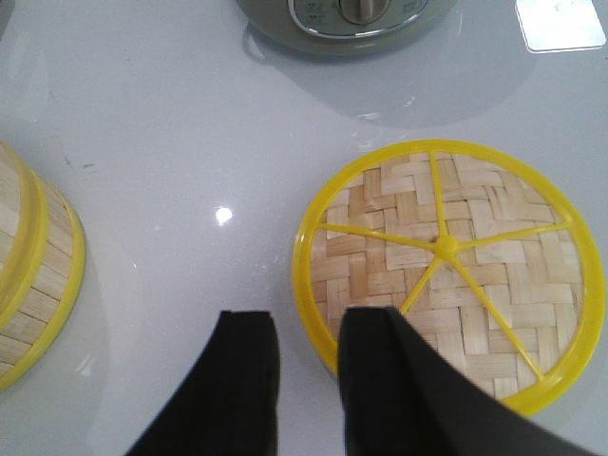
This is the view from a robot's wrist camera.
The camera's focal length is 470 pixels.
Judge whether the surface at (159, 332) lies more than 20cm away from the camera. (Y/N)
=> Y
distance from the surface at (229, 425) to the surface at (571, 332)? A rough figure will do.
=> 31cm
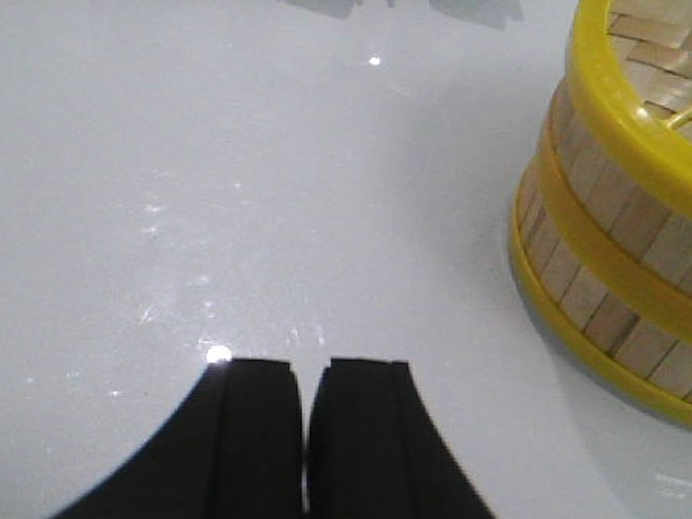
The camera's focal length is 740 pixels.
Judge whether the surface at (169, 185) lies more than 50cm away from the camera. (Y/N)
=> N
distance from the surface at (205, 304) to the surface at (220, 507)? A rough figure will do.
=> 31cm
